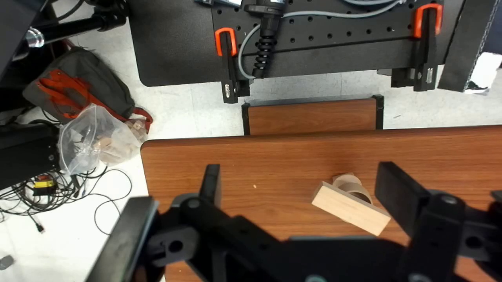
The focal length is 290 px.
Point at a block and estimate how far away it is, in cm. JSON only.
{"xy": [356, 212], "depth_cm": 35.2}
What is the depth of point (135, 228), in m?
0.10
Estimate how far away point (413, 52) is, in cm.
39.2
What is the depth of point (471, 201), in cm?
41.1
